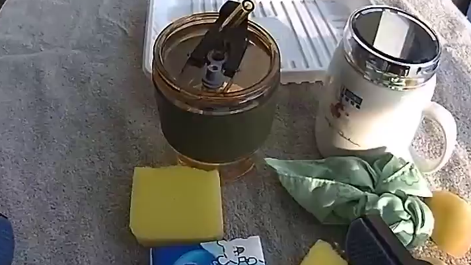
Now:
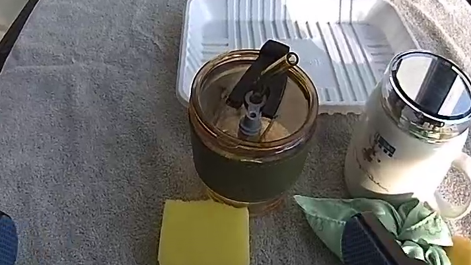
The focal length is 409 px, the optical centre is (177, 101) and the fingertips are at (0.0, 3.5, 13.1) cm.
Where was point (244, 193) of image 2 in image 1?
[213, 153]
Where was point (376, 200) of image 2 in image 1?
[349, 157]
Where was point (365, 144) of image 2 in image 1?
[332, 100]
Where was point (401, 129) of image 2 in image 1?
[367, 79]
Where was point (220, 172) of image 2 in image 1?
[187, 131]
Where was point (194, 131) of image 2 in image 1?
[159, 92]
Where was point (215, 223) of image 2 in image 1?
[186, 187]
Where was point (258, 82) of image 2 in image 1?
[218, 38]
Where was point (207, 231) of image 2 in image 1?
[178, 196]
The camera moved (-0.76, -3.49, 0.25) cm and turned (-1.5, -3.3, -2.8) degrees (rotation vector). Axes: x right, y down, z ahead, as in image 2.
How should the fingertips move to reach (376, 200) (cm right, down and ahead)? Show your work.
In image 1: (349, 157)
Lens distortion: too large to triangulate
Estimated depth ≈ 28.6 cm
Right of the camera ≈ 15.5 cm
Down from the camera ≈ 7.7 cm
Offset = (right, down, depth) - fingertips = (15.5, 7.7, 28.6) - (0.0, 3.5, 13.1) = (15.5, 4.2, 15.5) cm
Between the fingers? no
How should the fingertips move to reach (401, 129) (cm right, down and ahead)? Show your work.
In image 1: (367, 79)
Lens distortion: too large to triangulate
Estimated depth ≈ 24.9 cm
Right of the camera ≈ 15.3 cm
Down from the camera ≈ 1.9 cm
Offset = (right, down, depth) - fingertips = (15.3, 1.9, 24.9) - (0.0, 3.5, 13.1) = (15.3, -1.6, 11.8) cm
Between the fingers? no
